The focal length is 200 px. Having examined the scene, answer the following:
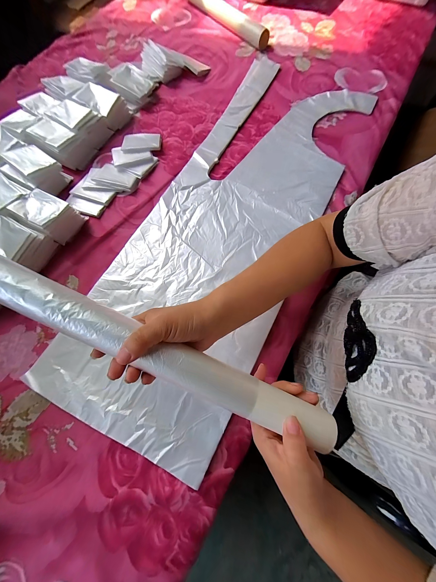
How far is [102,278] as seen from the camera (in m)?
0.356

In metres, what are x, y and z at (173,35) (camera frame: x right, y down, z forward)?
(-0.127, -0.732, 0.577)

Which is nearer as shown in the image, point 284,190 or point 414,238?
point 414,238

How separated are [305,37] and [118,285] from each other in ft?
2.782

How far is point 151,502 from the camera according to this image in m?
0.265

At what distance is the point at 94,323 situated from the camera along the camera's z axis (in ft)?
0.634

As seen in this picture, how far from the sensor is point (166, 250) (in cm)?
37.5

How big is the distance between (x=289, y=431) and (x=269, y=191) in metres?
0.404

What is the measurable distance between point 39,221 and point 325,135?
60.9 cm

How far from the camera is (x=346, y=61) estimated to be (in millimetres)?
527

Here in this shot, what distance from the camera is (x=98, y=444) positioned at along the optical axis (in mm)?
288

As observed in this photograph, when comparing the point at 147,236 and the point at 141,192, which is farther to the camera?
the point at 141,192

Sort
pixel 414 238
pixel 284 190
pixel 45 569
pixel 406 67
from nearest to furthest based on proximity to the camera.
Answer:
pixel 414 238, pixel 45 569, pixel 284 190, pixel 406 67

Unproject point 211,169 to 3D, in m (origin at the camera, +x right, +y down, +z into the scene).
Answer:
(-0.014, -0.264, 0.437)

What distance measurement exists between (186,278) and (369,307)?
0.265 meters

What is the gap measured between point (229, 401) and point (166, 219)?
33.8 centimetres

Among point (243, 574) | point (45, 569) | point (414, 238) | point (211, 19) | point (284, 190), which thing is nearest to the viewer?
point (414, 238)

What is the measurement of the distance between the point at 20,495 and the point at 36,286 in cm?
29.7

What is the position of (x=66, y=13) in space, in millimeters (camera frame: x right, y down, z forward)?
(-704, -1290, 936)

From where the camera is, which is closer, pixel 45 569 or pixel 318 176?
pixel 45 569

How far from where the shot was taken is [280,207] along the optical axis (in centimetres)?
39.8

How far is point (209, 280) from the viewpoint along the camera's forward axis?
35.7cm

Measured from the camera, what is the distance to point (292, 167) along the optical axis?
43.1 centimetres
